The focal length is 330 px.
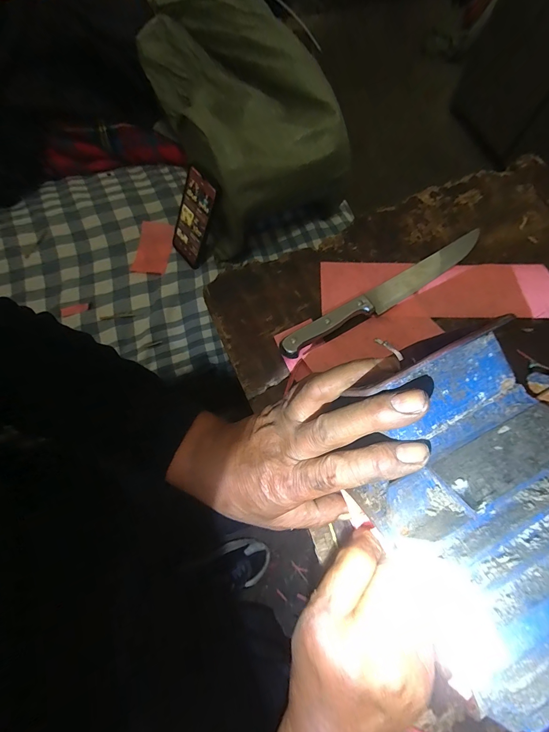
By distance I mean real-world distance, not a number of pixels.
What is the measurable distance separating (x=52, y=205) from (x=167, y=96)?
315mm

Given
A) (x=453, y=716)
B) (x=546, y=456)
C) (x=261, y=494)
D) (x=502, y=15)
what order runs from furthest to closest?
(x=502, y=15), (x=453, y=716), (x=261, y=494), (x=546, y=456)

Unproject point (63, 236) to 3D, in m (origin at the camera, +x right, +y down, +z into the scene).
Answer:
(-0.415, -0.255, 0.643)

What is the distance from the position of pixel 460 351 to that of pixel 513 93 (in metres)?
1.411

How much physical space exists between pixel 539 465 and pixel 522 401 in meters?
0.044

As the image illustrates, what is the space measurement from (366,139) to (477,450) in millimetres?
1416

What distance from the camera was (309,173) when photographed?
1.713 ft

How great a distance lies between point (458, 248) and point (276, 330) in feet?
0.813

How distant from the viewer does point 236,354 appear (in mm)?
358

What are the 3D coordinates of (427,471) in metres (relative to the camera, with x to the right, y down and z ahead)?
(0.085, 0.059, 0.182)

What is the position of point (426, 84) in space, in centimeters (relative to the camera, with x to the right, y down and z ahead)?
(53.4, -99.0, 115.1)

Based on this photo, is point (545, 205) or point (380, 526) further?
point (545, 205)

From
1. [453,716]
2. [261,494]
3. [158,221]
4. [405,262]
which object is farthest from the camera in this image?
[158,221]

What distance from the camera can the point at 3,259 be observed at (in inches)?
25.05

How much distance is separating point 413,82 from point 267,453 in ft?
4.851

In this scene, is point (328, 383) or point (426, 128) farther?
point (426, 128)

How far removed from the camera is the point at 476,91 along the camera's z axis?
111.4cm

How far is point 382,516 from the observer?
0.592 feet

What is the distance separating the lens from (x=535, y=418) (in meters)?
0.186

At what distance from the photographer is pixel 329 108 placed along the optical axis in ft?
1.669

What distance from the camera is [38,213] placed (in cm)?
66.8

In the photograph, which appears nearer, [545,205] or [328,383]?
[328,383]

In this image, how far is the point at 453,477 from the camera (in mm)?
172
